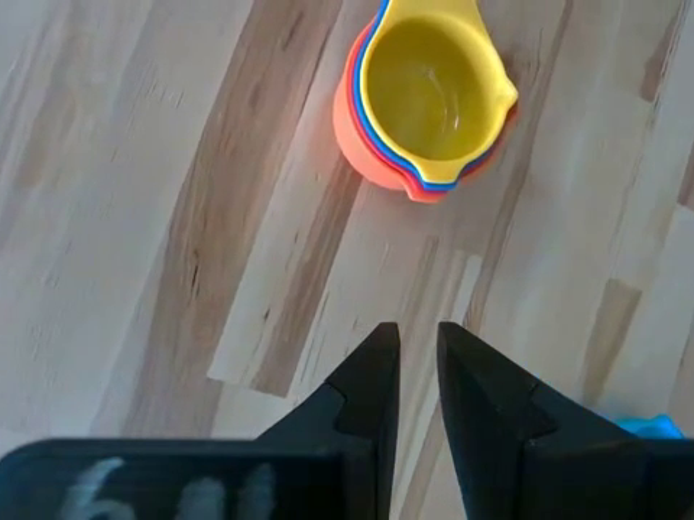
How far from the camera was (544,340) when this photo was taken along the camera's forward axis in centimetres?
29.7

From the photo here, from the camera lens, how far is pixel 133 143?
0.244 metres

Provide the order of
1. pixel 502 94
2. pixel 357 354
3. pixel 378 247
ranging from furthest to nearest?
1. pixel 378 247
2. pixel 502 94
3. pixel 357 354

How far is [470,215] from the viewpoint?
11.22 inches

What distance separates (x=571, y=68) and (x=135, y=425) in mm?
338

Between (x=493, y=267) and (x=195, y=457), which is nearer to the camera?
(x=195, y=457)

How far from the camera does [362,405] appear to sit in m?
0.066

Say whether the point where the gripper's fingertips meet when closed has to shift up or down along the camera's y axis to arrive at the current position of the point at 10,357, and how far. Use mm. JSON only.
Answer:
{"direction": "down", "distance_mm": 27}

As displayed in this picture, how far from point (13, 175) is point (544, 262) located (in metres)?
0.297

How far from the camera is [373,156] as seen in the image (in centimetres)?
21.9

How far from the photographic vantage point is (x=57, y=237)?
23.8 centimetres

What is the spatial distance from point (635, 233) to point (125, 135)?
323 mm

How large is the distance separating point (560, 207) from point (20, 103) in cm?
30.6

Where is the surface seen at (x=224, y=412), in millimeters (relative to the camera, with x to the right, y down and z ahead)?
(-65, 82, 255)

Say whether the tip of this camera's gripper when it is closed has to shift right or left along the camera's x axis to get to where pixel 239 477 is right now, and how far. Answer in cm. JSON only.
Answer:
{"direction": "left", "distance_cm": 2.6}

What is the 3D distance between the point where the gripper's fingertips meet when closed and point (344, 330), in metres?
0.163

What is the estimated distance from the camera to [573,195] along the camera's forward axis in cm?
30.0

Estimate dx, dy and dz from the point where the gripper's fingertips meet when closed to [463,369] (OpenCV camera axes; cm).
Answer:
(0.3, -0.1, -2.7)

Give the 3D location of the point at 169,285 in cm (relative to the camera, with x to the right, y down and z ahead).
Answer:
(-9.1, 1.3, 24.9)

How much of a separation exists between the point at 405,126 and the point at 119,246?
6.31 inches

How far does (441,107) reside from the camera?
0.252 metres

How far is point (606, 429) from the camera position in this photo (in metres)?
0.058

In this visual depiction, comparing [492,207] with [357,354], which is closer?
[357,354]

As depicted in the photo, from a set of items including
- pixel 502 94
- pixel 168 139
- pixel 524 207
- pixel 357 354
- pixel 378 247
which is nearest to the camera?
pixel 357 354

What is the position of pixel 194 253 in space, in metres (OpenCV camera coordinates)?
(-0.079, -0.003, 0.251)

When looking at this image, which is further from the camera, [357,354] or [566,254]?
[566,254]
